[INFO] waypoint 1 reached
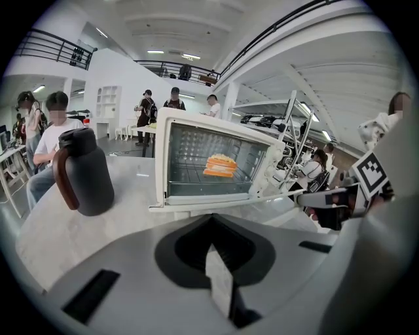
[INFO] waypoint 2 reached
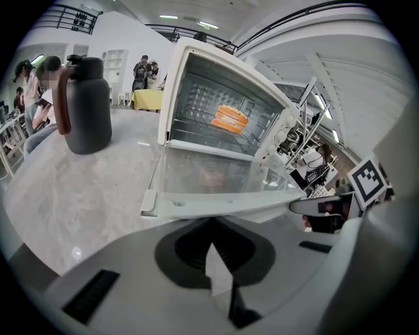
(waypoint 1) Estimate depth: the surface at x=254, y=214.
The surface at x=254, y=214 is at a depth of 12.9 in.
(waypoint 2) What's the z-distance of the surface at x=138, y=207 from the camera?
The surface at x=138, y=207 appears at a camera distance of 5.2 in.
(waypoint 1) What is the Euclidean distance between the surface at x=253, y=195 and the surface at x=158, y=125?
Straight-line distance, the surface at x=253, y=195 to the surface at x=158, y=125: 16.2 in.
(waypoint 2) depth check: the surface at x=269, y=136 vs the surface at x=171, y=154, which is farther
Of the surface at x=269, y=136 and the surface at x=171, y=154, the camera is farther from the surface at x=269, y=136.
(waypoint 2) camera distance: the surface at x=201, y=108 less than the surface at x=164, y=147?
no
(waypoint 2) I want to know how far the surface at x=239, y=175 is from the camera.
The surface at x=239, y=175 is at a depth of 11.6 in.
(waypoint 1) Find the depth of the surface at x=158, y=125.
The scene depth at the surface at x=158, y=125 is 6.9 in.
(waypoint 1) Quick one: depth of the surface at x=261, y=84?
The surface at x=261, y=84 sits 94.1 in from the camera.
